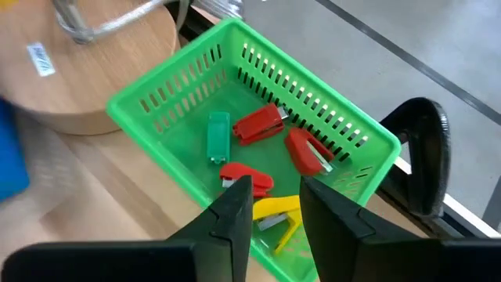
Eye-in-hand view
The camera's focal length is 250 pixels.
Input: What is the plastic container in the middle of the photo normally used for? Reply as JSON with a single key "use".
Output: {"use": "holding and organizing small items"}
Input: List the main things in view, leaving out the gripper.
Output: Green basket, small red, yellow and green items, round wooden surface, metal object, blue object
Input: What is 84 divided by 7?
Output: 12
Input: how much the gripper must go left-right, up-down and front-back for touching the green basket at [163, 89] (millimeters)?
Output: left by 72 millimetres, up by 28 millimetres, forward by 78 millimetres
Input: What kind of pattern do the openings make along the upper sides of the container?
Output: Rows of small slots
